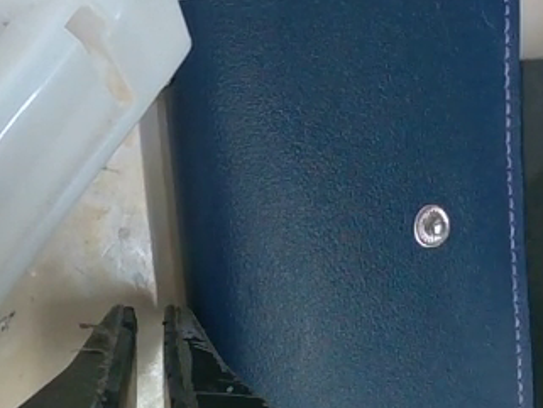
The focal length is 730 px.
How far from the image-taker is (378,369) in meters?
0.153

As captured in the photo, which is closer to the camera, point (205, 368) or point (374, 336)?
point (205, 368)

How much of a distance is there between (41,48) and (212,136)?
0.158 feet

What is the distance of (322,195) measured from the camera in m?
0.147

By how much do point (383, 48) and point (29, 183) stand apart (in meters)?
0.080

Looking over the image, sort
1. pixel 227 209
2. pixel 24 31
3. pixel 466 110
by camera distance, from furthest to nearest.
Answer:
1. pixel 466 110
2. pixel 227 209
3. pixel 24 31

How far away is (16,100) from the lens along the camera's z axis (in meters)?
0.095

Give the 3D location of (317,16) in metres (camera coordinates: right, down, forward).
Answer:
(0.008, -0.036, 0.146)

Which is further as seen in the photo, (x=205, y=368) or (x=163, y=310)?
(x=163, y=310)

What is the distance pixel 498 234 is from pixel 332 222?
3.9 centimetres

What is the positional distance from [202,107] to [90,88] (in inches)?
1.46

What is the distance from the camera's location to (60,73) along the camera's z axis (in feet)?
0.321

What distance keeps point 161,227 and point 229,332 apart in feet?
0.088

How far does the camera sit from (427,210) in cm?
15.7

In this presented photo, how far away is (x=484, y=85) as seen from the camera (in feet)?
0.531

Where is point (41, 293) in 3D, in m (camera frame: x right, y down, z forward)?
(-0.046, 0.018, 0.141)

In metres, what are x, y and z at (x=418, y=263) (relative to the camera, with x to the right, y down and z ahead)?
(0.029, 0.012, 0.156)

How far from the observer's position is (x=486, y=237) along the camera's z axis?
6.43 inches

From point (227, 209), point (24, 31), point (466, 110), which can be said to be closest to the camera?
point (24, 31)

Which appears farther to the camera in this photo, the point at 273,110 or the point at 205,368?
the point at 273,110

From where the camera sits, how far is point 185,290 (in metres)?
0.147

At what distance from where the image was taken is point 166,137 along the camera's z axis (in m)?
0.145

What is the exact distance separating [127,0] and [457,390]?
0.108 m
